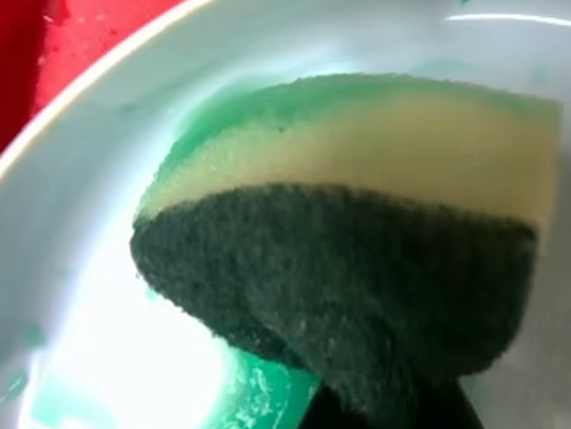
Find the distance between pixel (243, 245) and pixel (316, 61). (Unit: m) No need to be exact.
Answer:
0.03
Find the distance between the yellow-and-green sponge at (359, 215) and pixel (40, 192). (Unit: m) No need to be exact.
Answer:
0.05
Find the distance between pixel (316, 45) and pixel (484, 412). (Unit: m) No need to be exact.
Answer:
0.07
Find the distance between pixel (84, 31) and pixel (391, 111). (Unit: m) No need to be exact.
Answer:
0.05
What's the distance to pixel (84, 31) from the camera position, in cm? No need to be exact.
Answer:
10
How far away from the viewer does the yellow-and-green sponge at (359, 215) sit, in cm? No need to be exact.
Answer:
7
